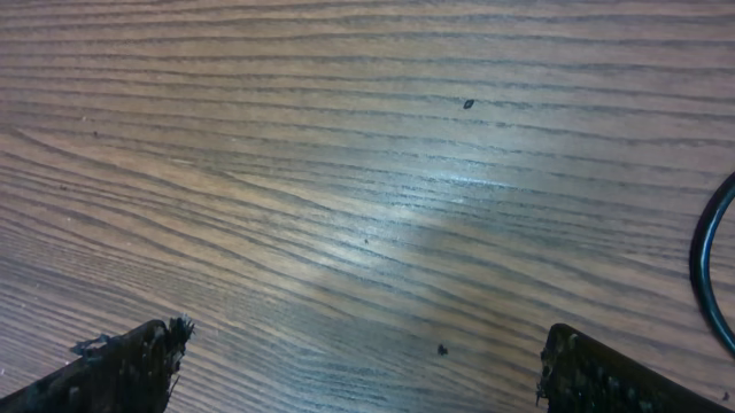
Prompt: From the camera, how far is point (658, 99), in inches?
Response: 5.9 inches.

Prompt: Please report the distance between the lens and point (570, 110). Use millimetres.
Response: 157 millimetres.

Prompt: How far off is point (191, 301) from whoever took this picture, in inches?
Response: 7.3 inches.

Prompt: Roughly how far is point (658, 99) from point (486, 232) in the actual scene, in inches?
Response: 3.5 inches.

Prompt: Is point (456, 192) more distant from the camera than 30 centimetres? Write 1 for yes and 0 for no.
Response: 0

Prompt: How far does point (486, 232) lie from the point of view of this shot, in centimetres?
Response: 16.0 centimetres.

